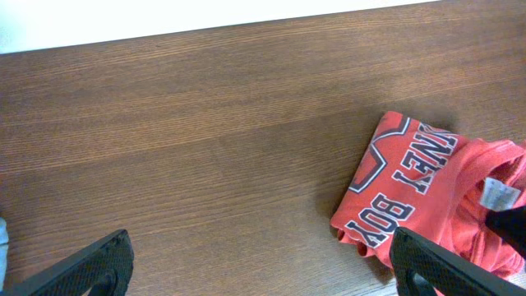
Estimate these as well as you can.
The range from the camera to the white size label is 28 cm.
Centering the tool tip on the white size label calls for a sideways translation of 25 cm right.
